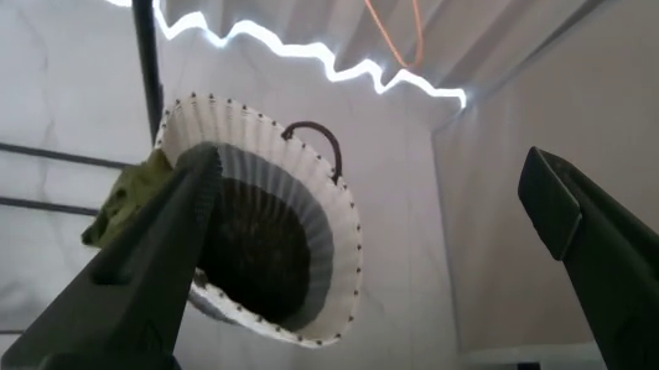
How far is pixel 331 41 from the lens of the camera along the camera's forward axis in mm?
1406

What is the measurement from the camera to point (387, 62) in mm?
1438

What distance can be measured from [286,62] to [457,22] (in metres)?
0.595

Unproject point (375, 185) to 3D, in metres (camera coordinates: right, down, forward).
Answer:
(0.156, 0.001, 1.342)

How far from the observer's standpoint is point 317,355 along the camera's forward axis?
108.7 centimetres

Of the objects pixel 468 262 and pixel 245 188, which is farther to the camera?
pixel 468 262

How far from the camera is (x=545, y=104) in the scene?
3.548 feet

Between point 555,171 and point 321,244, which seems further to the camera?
point 321,244

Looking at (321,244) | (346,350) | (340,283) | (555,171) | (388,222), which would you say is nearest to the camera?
(555,171)

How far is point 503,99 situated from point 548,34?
28.2cm

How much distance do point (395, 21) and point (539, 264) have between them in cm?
84.4

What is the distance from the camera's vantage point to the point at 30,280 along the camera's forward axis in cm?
96.5

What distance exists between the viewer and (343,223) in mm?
805

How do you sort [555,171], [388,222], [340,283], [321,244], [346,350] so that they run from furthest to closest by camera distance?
1. [388,222]
2. [346,350]
3. [321,244]
4. [340,283]
5. [555,171]

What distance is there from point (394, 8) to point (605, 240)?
4.070ft

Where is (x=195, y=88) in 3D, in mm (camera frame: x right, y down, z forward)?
(-428, -308, 1285)

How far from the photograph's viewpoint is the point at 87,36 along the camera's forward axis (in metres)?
1.237

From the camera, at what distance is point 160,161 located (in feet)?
2.319

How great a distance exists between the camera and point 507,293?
3.533ft

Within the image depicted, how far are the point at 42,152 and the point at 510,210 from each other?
4.203 ft

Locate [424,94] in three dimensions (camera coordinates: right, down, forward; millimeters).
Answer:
(372, -354, 1555)

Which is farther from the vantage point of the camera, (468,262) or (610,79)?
(468,262)

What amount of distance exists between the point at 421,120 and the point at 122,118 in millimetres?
1014
